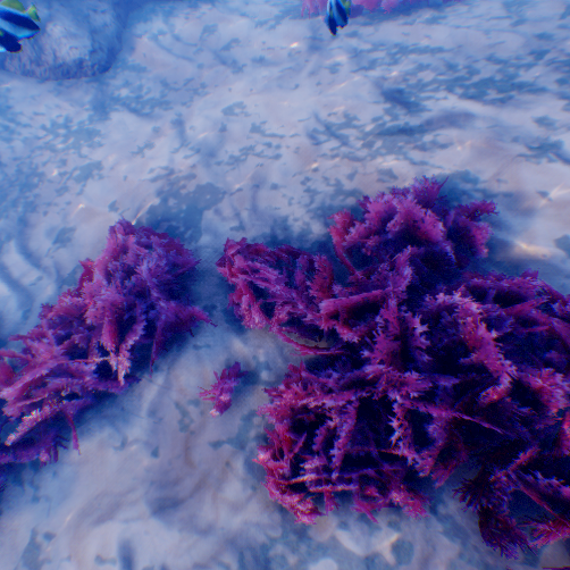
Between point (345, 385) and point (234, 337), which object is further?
point (234, 337)

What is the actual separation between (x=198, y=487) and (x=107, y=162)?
509 cm

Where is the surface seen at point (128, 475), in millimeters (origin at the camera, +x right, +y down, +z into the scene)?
(-1345, 1627, 3037)

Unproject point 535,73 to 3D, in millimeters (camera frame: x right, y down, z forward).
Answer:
(2981, -2543, 4559)

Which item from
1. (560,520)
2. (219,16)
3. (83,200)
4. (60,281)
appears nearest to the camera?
(560,520)

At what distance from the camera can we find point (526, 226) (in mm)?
3493

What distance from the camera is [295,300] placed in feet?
10.5

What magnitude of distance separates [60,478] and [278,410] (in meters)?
2.17

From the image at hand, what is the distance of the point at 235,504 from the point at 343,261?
2162 millimetres

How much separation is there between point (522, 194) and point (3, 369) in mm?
5482

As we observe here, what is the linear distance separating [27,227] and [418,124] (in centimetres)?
569

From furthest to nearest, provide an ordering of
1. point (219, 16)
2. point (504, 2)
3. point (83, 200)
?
point (219, 16) → point (504, 2) → point (83, 200)

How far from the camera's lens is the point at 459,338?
8.78ft

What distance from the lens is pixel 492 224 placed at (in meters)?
3.58

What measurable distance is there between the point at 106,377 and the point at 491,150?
4.61 metres

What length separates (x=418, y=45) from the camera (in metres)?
5.50

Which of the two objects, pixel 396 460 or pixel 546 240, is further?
pixel 546 240

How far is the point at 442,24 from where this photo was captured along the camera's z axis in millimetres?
5710

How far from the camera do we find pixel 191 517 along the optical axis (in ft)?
9.10

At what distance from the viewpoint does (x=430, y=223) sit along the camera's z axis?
3.13 meters

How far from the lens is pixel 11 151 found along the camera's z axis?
6.30 metres

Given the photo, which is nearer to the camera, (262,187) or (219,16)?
(262,187)

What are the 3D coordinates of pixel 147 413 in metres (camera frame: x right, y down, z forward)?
(-1.29, 1.19, 3.30)
